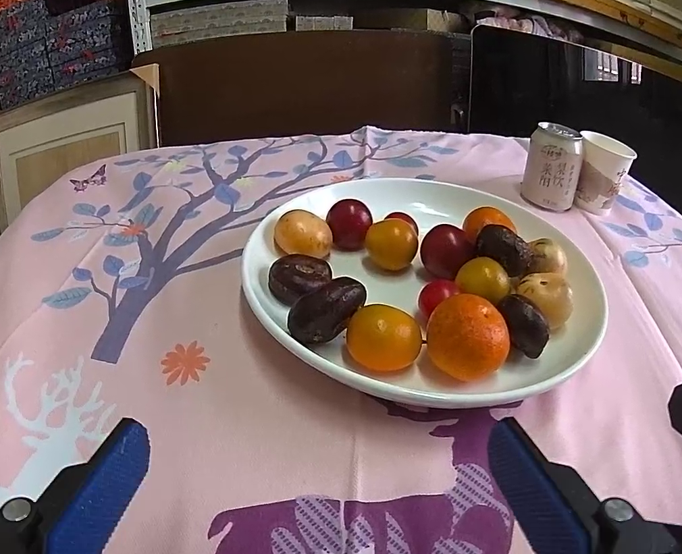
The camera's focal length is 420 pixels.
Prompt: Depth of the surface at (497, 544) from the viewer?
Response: 6.0 inches

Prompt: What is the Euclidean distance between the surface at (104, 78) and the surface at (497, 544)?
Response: 50.8 inches

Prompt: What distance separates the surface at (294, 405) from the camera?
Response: 8.5 inches

